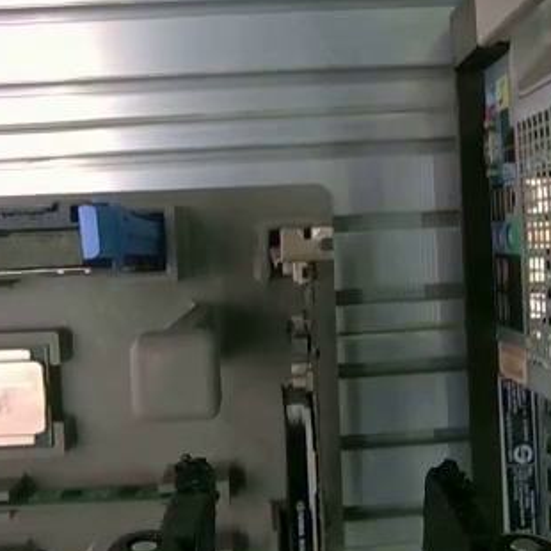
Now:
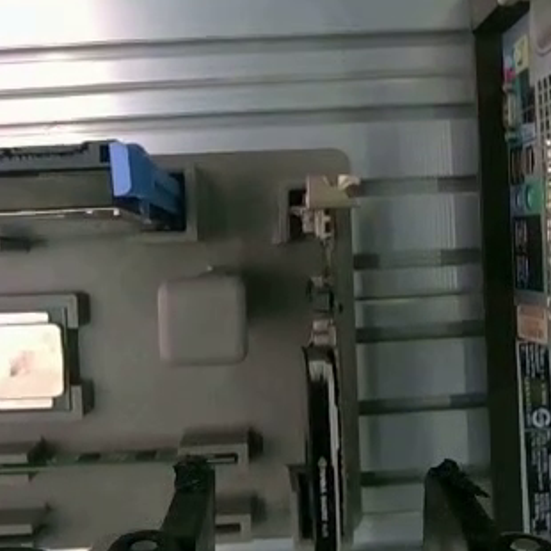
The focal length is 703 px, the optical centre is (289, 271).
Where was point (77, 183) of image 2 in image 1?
[47, 244]
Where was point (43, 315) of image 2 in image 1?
[25, 353]
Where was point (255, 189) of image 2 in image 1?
[235, 226]
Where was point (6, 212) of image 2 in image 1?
out of view
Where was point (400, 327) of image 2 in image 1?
[383, 362]
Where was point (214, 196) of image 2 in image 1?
[194, 233]
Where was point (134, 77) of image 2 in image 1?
[118, 112]
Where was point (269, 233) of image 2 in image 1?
[251, 268]
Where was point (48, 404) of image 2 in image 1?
[30, 441]
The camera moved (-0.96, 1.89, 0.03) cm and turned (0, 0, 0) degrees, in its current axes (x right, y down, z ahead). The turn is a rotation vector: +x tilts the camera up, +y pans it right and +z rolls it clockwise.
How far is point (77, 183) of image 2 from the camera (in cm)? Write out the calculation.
Same point in image 1: (47, 244)
Lens distortion: small
With the camera's turn undone = (47, 244) rotated by (0, 0, 0) degrees = (47, 244)
Disparity in y = 244 − 183 = 61 px
Pixels from centre = 244 − 271 = -27 px
Depth = (focal length × move down − pixels from centre × move ahead) ÷ disparity = (703 × 1.89 − (-27) × 0.03) ÷ 61 = (1328.67 − (-0.81)) ÷ 61 = 1329.48 ÷ 61 = 21.8 cm
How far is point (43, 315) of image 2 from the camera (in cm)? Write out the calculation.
Same point in image 1: (25, 353)
Lens distortion: small
With the camera's turn undone = (25, 353) rotated by (0, 0, 0) degrees = (25, 353)
Disparity in y = 353 − 315 = 38 px
Pixels from centre = 353 − 271 = 82 px
Depth = (focal length × move down − pixels from centre × move ahead) ÷ disparity = (703 × 1.89 − 82 × 0.03) ÷ 38 = (1328.67 − 2.46) ÷ 38 = 1326.21 ÷ 38 = 34.9 cm
